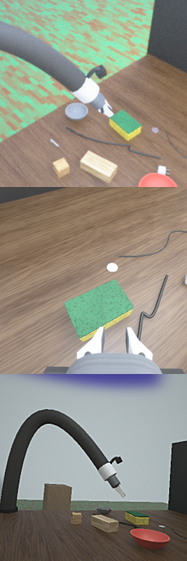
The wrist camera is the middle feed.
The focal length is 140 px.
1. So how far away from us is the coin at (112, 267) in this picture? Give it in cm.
Depth: 33.1 cm.
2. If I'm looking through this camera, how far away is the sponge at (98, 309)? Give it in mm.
Its depth is about 240 mm.
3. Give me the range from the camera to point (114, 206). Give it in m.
It's about 0.464 m away.
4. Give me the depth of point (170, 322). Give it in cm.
Looks like 25.5 cm.
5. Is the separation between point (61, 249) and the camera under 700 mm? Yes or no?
yes
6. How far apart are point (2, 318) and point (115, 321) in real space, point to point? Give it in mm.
~208 mm
